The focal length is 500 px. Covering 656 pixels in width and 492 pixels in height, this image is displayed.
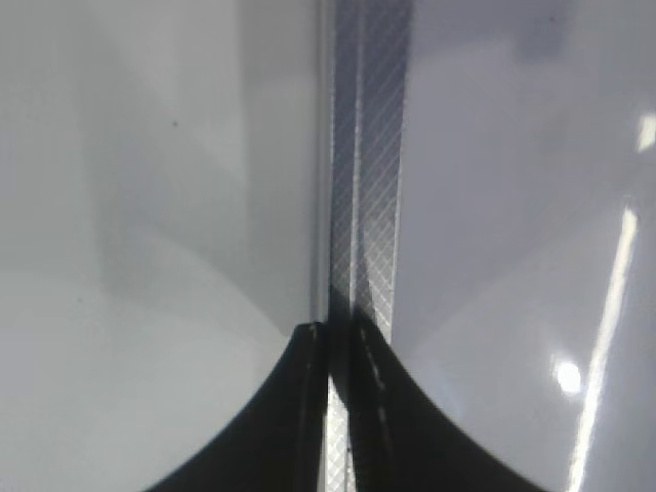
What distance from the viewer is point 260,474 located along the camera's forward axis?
2.54 inches

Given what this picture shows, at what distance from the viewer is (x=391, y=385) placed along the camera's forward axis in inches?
3.50

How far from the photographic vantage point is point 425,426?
77mm

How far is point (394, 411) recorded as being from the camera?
81 mm

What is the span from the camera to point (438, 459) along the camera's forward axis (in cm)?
6.8

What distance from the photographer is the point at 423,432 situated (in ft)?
0.247

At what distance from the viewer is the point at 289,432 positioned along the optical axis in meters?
0.077

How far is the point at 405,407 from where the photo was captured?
0.082 meters
